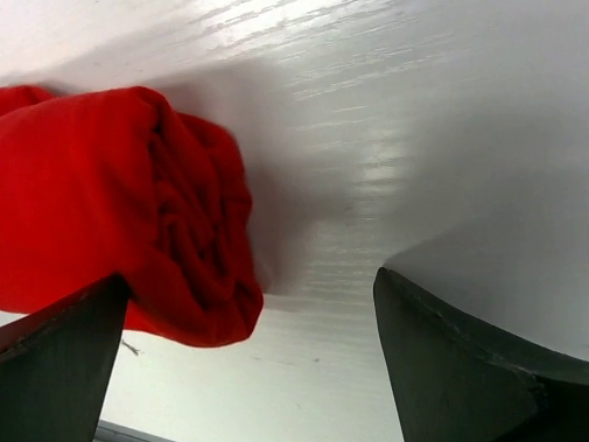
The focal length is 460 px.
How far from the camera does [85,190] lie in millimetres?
120

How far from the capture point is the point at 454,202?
5.08 inches

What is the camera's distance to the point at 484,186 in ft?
0.405

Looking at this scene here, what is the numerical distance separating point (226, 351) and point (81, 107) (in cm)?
12.2

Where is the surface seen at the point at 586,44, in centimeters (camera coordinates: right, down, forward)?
(6.2, -3.8, 10.2)

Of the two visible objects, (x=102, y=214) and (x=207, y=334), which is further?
(x=207, y=334)

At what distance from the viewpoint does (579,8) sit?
100 millimetres

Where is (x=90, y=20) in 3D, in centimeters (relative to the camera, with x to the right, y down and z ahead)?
(-7.0, -6.9, 15.3)

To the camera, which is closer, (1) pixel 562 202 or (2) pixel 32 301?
(1) pixel 562 202

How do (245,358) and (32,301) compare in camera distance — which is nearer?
(32,301)

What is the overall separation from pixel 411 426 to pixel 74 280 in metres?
0.106

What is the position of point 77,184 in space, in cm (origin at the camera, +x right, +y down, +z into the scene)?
(-5.9, -1.0, 12.1)

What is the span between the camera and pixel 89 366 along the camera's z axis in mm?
114

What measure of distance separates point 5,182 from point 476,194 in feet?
0.445

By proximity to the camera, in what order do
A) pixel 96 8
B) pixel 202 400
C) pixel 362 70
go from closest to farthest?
1. pixel 362 70
2. pixel 96 8
3. pixel 202 400

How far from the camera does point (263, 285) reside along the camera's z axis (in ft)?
0.570

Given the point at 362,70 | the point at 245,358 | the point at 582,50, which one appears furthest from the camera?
the point at 245,358

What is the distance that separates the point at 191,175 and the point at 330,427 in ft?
0.406

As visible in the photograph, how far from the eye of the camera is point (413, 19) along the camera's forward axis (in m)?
0.113

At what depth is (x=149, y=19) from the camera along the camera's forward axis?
5.66 inches

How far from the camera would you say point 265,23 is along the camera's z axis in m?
0.129

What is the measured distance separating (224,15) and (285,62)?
0.075ft

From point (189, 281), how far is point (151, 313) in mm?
14
